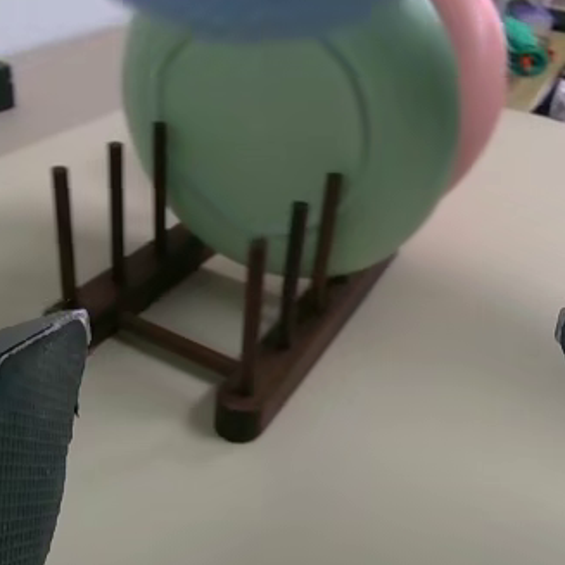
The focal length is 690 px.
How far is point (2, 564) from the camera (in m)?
0.071
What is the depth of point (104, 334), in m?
0.337
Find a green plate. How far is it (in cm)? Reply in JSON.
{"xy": [358, 102], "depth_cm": 31.0}
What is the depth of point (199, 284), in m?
0.386
